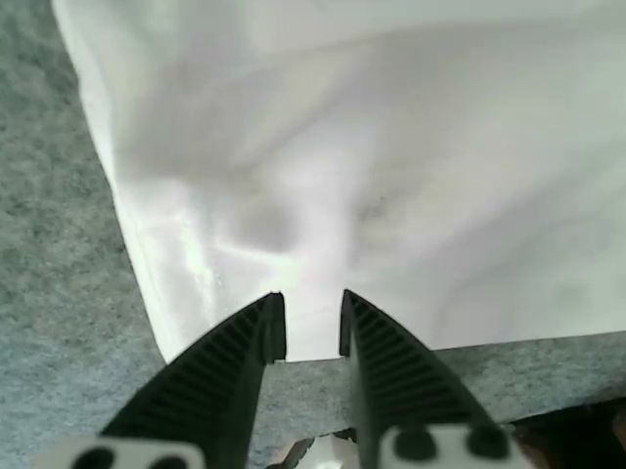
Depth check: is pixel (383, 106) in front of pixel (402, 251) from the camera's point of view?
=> yes
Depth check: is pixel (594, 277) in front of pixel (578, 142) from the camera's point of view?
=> no
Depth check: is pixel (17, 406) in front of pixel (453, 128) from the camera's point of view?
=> no
